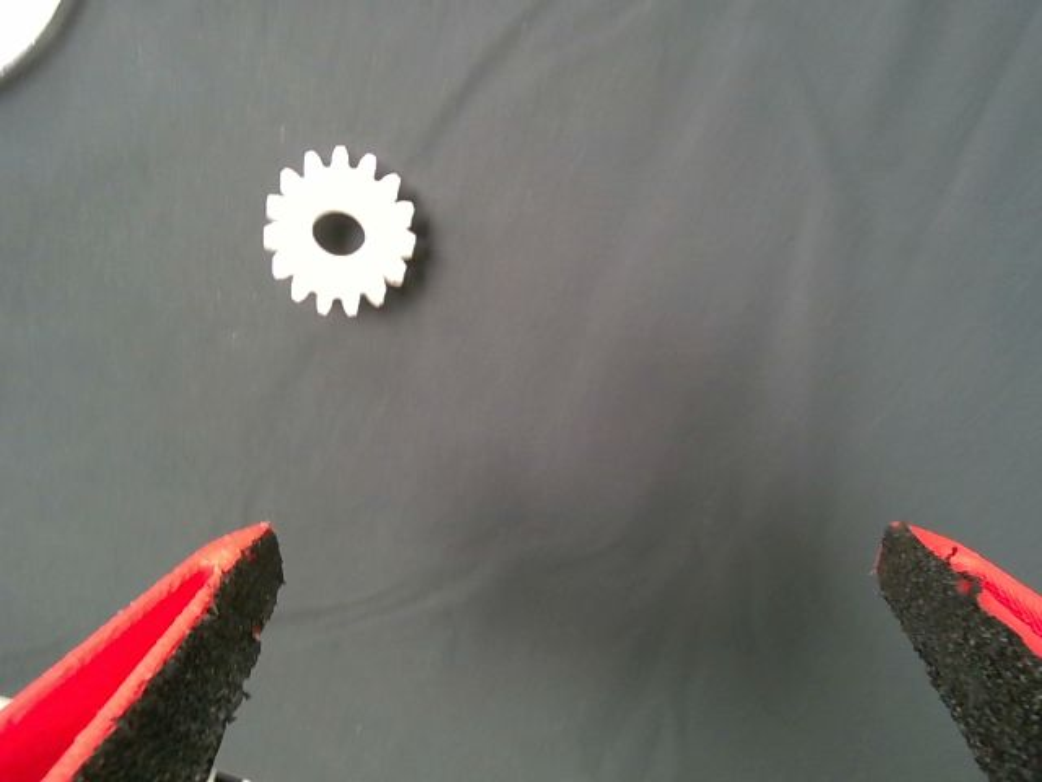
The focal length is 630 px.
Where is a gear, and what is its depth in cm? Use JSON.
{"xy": [337, 196], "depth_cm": 16.5}
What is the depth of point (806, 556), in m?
0.210
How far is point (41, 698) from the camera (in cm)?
6.1
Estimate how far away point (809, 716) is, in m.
0.222
